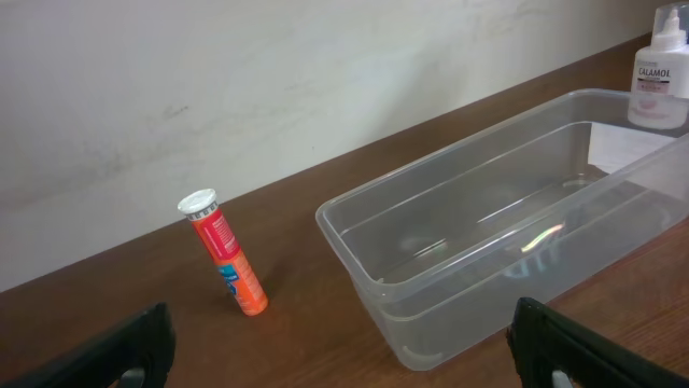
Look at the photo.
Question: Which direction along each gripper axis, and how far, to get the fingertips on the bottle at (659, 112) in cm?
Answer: right 28.0; up 0.2; forward 23.9

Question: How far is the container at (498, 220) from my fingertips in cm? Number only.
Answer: 32.6

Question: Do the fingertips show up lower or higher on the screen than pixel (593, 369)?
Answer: higher

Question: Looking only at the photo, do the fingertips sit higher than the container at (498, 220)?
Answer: no

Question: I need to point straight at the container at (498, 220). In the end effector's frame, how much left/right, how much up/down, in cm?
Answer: right 16.6; down 11.8

